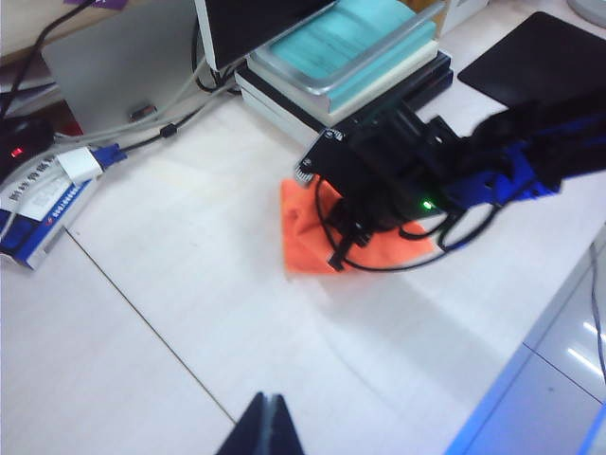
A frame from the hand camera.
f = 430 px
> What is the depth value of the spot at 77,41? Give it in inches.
20.4
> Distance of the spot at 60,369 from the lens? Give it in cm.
45.6
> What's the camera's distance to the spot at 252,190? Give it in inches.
23.6
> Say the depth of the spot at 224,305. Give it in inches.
19.8
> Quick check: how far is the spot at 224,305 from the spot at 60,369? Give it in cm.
18.0
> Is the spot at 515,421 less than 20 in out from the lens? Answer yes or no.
no
